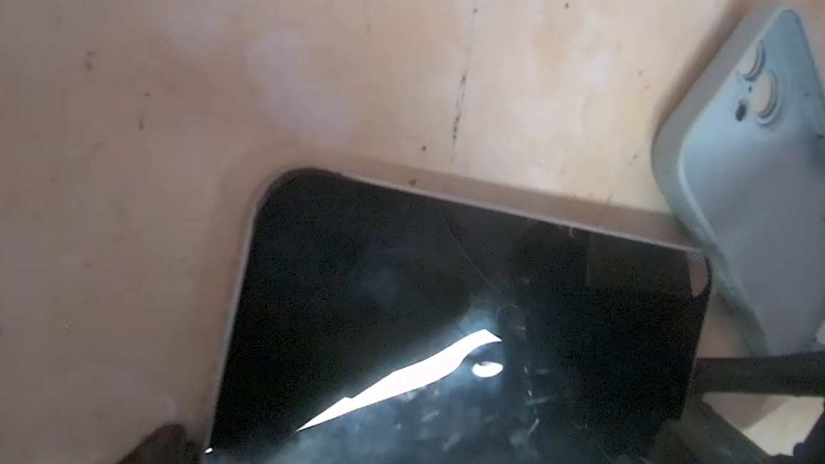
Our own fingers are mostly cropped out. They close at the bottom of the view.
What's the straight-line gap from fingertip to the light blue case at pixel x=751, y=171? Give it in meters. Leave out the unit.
0.157
